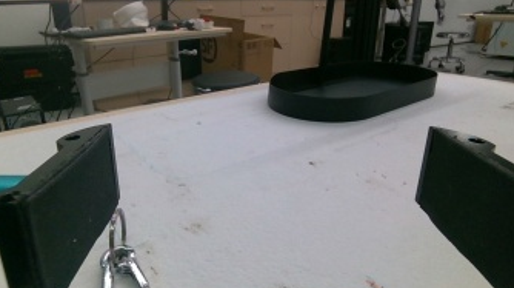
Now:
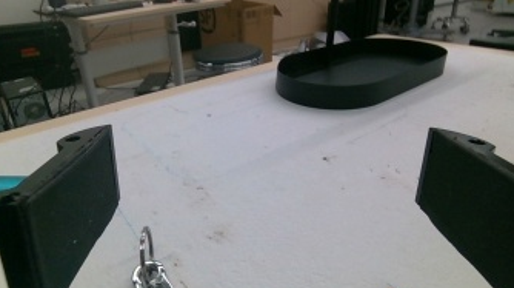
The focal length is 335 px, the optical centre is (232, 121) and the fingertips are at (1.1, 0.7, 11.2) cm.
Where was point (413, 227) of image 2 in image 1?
[396, 225]
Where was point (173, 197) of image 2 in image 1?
[153, 192]
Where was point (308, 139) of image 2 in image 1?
[296, 146]
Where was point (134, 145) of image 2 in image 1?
[121, 146]
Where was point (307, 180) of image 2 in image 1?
[291, 181]
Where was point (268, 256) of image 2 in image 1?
[245, 247]
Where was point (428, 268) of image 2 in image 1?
[410, 263]
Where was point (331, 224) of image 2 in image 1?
[313, 220]
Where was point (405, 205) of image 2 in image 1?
[389, 206]
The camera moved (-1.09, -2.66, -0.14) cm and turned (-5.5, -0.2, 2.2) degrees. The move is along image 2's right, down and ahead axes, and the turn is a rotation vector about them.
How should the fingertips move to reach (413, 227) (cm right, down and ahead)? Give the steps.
Match in image 1: (396, 225)
Lens distortion: small
Corrected for the turn = (396, 225) rotated by (5.5, 0.2, -2.2) degrees = (397, 185)
Shift in y = 185 - 227 = -42 px
Pixels from centre = 185 - 121 = 64 px
Depth = (focal length * move down - pixels from centre * move ahead) / shift = (335 * (-2.66) - 64 * (-0.14)) / (-42) = (-891.1 - (-8.96)) / (-42) = -882.14 / (-42) = 21.0 cm
Right of the camera ≈ 11.5 cm
Down from the camera ≈ 6.7 cm
Offset = (right, down, depth) - fingertips = (11.5, 6.7, 21.0) - (1.1, 0.7, 11.2) = (10.4, 6.0, 9.8) cm
Between the fingers? no
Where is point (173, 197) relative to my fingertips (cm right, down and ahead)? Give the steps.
Match in image 1: (153, 192)
Lens distortion: small
Corrected for the turn = (153, 192) rotated by (5.5, 0.2, -2.2) degrees = (158, 162)
Shift in y = 162 - 197 = -35 px
Pixels from centre = 162 - 121 = 41 px
Depth = (focal length * move down - pixels from centre * move ahead) / shift = (335 * (-2.66) - 41 * (-0.14)) / (-35) = (-891.1 - (-5.74)) / (-35) = -885.36 / (-35) = 25.3 cm
Right of the camera = (x - centre x) * depth / focal length = (173 - 232) * 25.3 / 335 = -4.5 cm
Down from the camera = (y - centre y) * depth / focal length = (197 - 121) * 25.3 / 335 = 5.7 cm
Offset = (right, down, depth) - fingertips = (-4.5, 5.7, 25.3) - (1.1, 0.7, 11.2) = (-5.6, 5.0, 14.1) cm
Between the fingers? no
